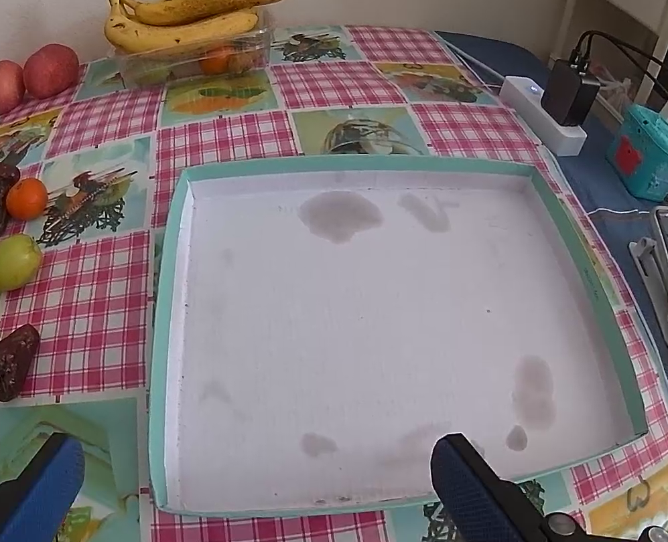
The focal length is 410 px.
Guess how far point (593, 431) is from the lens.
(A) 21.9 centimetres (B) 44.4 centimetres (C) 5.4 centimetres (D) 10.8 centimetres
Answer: A
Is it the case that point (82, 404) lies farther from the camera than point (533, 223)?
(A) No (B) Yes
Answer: A
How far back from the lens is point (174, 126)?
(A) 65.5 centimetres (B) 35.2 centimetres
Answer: B
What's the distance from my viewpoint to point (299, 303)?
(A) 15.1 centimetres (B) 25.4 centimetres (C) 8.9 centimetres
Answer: B
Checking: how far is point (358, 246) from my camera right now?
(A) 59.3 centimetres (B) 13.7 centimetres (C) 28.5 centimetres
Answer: C
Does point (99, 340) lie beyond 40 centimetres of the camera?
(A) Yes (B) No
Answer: B
